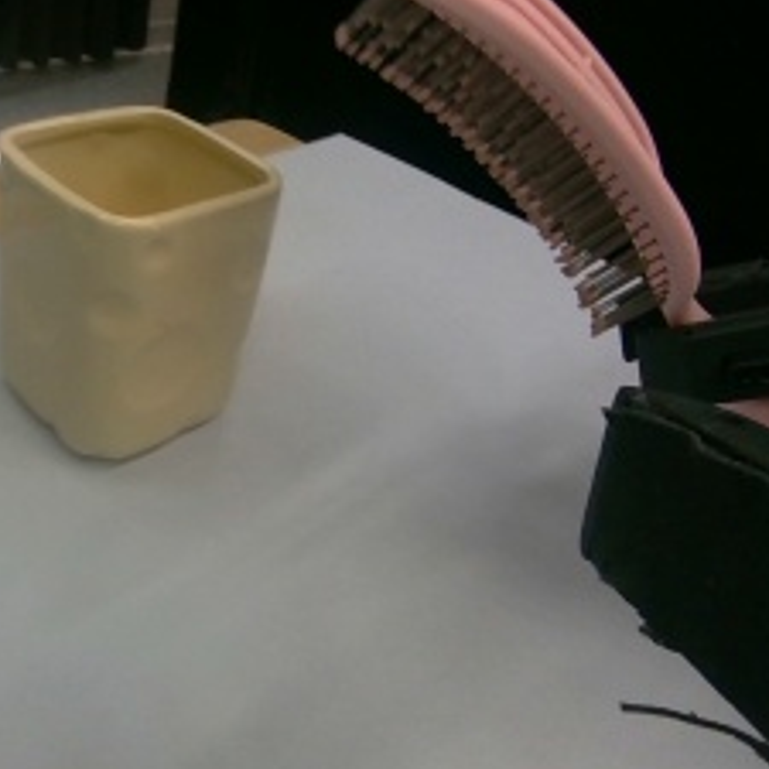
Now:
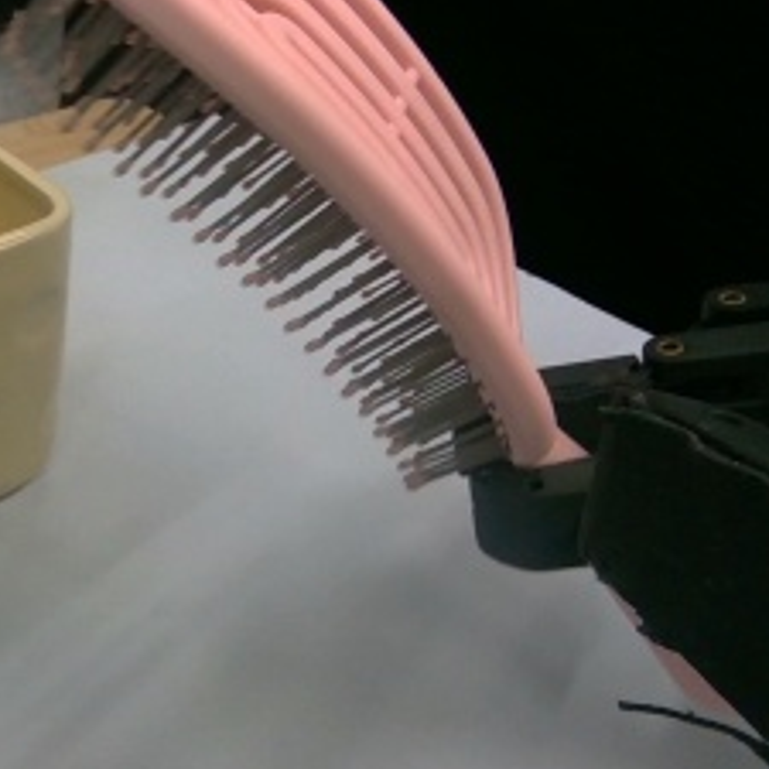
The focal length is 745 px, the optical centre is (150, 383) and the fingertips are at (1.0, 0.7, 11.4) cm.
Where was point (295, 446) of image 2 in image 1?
[453, 385]
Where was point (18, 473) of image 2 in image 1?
[208, 407]
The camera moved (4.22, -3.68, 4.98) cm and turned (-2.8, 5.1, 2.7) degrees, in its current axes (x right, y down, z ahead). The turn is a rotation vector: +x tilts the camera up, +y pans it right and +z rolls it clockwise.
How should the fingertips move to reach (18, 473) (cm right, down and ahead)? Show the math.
In image 1: (208, 407)
Lens distortion: small
Without the rotation = (208, 407) rotated by (2.8, -5.1, -2.7) degrees = (142, 369)
Disparity in x = 142 - 18 = 124 px
Pixels from centre = 142 - 150 = -8 px
Depth = (focal length · move right - pixels from centre · move ahead) / disparity = (745 · 4.22 - (-8) · 4.98) / 124 = (3143.9 - (-39.84)) / 124 = 3183.74 / 124 = 25.7 cm
Right of the camera = (x - centre x) · depth / focal length = (18 - 150) · 25.7 / 745 = -4.6 cm
Down from the camera = (y - centre y) · depth / focal length = (473 - 383) · 25.7 / 745 = 3.1 cm
From the fingertips = (right, down, depth) - fingertips = (-4.6, 3.1, 25.7) - (1.0, 0.7, 11.4) = (-5.6, 2.4, 14.3) cm
Between the fingers? no
